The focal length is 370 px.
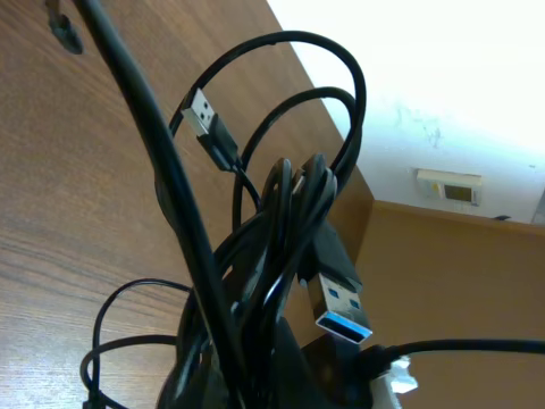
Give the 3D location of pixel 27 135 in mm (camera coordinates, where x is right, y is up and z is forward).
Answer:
(-185, 52, 272)

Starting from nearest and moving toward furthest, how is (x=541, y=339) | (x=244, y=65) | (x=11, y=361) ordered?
(x=11, y=361) → (x=244, y=65) → (x=541, y=339)

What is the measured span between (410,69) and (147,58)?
361mm

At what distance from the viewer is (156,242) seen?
39.7 centimetres

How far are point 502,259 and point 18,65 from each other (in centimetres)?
96.5

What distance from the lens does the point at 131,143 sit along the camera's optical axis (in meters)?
0.350

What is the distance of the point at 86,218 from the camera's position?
32.5 cm

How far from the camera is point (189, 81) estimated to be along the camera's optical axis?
0.396 m

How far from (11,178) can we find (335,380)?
0.266 metres

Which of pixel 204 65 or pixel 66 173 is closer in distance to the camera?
pixel 66 173

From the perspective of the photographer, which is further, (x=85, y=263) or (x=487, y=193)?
(x=487, y=193)

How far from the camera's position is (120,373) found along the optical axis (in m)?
0.389

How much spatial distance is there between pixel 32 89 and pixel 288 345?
291 millimetres

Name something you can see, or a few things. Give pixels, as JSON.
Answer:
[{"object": "blue-tongued USB plug", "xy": [340, 309]}, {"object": "silvery plug", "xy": [203, 117]}, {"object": "cables", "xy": [281, 216]}]

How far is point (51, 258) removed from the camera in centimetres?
30.5

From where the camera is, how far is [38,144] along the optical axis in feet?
0.918

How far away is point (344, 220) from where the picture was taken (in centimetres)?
86.4

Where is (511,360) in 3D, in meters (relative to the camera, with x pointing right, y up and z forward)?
(0.506, -0.331, 0.784)
